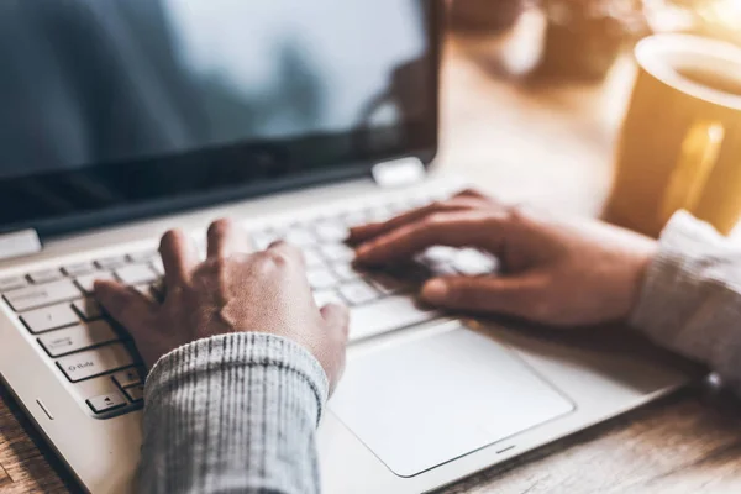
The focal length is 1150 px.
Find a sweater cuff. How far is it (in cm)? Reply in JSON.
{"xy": [238, 357], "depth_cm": 55.0}
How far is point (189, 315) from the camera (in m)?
0.61
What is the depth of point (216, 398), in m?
0.54
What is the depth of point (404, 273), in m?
0.71
